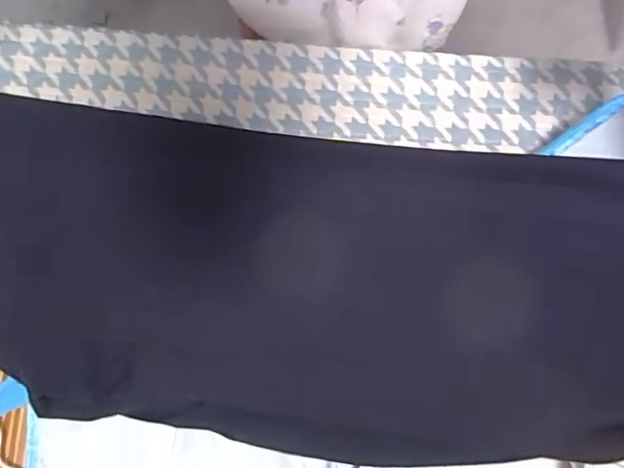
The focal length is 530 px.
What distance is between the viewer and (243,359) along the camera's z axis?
1.655 ft

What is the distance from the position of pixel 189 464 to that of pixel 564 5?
1.286 meters

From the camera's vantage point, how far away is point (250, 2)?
63.9 centimetres

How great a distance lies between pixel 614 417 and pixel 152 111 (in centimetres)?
53.1

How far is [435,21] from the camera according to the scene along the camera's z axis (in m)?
0.605

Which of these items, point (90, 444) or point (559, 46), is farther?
point (559, 46)

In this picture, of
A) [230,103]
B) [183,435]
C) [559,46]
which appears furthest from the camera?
[559,46]

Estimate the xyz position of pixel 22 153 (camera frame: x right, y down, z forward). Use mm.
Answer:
(-282, -78, 507)

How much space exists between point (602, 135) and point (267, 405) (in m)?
0.428

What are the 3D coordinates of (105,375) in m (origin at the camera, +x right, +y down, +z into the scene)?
(-0.192, 0.132, 0.481)

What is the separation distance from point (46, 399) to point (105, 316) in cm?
8.7

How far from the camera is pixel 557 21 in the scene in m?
1.271

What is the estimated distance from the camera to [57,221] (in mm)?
508

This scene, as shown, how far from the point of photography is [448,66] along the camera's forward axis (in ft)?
1.958

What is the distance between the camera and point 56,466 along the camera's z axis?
1.568 ft

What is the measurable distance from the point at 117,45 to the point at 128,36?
1.8 cm

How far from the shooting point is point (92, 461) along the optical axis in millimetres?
481

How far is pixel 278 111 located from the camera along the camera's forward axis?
0.580m

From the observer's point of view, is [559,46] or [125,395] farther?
[559,46]

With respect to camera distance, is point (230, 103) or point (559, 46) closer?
point (230, 103)

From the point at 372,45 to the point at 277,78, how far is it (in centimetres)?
11.4

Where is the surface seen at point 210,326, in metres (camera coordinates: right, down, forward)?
(-0.100, 0.090, 0.509)

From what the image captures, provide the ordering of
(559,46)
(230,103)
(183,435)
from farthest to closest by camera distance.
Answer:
(559,46)
(230,103)
(183,435)
